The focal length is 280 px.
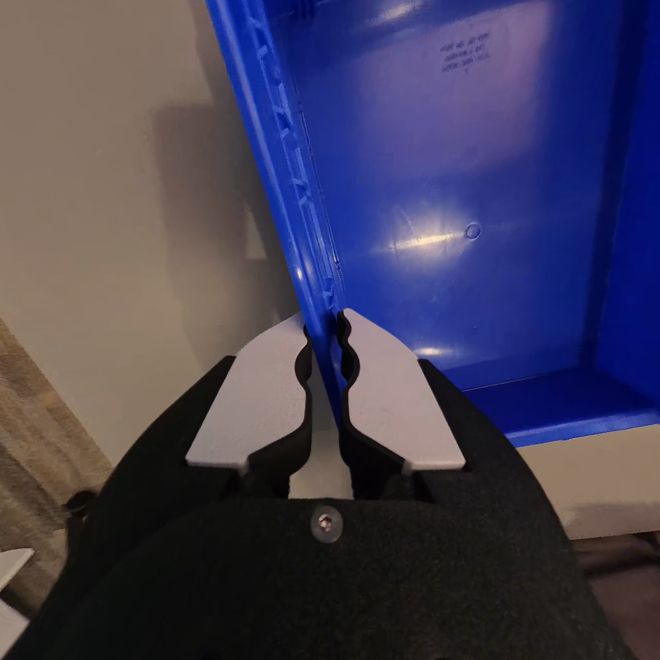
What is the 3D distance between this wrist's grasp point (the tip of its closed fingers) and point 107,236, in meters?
0.166

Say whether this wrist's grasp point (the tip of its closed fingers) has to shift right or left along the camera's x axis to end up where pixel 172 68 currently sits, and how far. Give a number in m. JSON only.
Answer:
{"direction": "left", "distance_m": 0.086}

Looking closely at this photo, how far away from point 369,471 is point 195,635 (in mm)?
44

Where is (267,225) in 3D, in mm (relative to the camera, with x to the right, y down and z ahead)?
(-42, -70, 185)

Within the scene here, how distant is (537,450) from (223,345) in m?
0.306

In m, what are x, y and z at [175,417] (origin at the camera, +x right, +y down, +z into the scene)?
(-0.041, 0.023, 0.073)

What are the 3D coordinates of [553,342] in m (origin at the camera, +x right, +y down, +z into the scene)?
(0.172, 0.010, 0.213)

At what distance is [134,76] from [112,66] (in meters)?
0.012

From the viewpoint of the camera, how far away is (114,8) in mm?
142

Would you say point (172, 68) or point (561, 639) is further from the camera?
point (172, 68)

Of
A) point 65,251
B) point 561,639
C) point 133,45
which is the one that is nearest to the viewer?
point 561,639

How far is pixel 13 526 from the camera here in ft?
4.893

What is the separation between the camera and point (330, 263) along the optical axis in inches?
7.32

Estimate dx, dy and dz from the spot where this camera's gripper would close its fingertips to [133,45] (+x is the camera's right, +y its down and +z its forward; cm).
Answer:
(-10.4, -14.4, 0.4)

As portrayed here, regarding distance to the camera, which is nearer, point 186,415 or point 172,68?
point 186,415

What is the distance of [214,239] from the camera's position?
18.9cm

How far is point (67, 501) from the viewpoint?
132.0 cm

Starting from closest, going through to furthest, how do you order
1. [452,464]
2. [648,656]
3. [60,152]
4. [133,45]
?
1. [452,464]
2. [133,45]
3. [60,152]
4. [648,656]

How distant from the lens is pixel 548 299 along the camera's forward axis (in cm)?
20.1

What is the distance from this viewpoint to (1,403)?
115.3 cm

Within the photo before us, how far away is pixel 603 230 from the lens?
18.3cm

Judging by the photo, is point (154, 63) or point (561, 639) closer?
point (561, 639)

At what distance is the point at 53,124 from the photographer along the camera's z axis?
0.163 m

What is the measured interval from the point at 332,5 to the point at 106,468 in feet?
5.829

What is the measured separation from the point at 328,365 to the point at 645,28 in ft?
0.785

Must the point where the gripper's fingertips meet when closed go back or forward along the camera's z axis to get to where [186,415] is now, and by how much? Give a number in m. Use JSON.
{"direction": "back", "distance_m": 0.071}

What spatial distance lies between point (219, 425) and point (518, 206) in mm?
211
